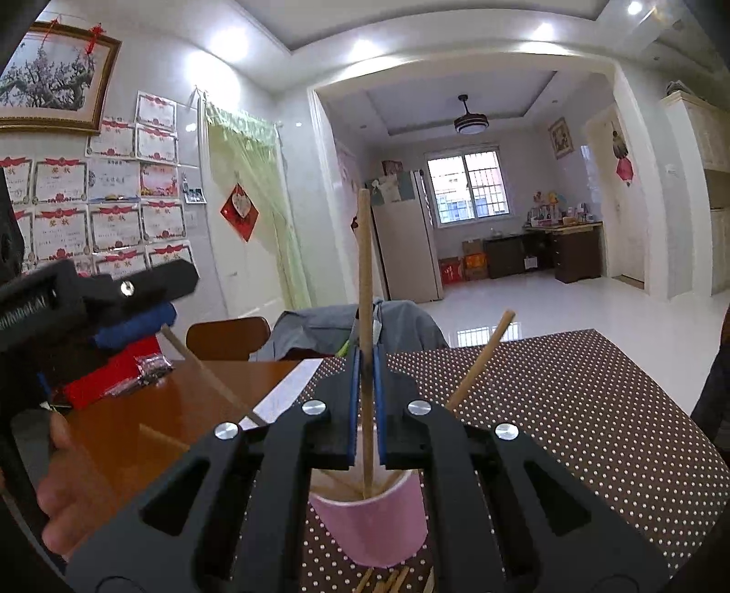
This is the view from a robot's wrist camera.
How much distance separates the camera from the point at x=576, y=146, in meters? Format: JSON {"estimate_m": 2.64}
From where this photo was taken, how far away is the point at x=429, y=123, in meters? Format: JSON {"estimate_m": 3.70}
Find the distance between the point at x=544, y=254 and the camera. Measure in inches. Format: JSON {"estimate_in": 144}
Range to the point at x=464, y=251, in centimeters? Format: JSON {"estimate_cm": 433}
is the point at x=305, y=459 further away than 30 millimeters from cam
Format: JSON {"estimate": true}
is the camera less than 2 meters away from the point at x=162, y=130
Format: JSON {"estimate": true}
